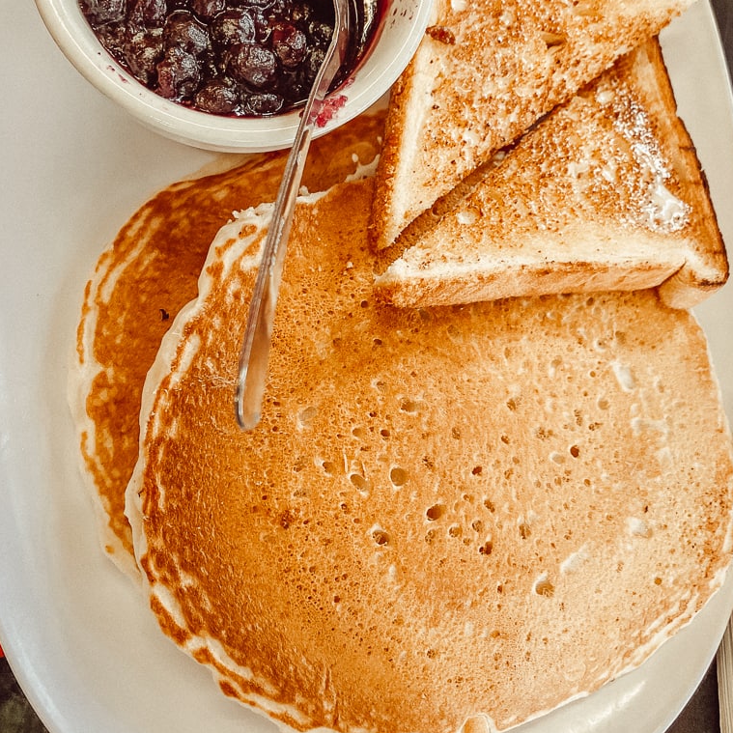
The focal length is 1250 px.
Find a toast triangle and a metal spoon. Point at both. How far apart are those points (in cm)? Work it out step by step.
Toast triangle: pixel (574, 207), depth ≈ 37.5 cm
Metal spoon: pixel (284, 209), depth ≈ 32.3 cm
Offset in the image plane ≈ 8.3 cm
Depth offset = 37.5 − 32.3 = 5.2 cm
Distance = √(offset in the image plane² + depth offset²) = √(8.3² + 5.2²) = 9.8 cm
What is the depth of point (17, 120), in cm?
36.9
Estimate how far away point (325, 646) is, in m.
0.361
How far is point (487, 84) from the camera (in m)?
0.369
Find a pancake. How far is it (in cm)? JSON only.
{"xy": [423, 493], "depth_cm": 36.3}
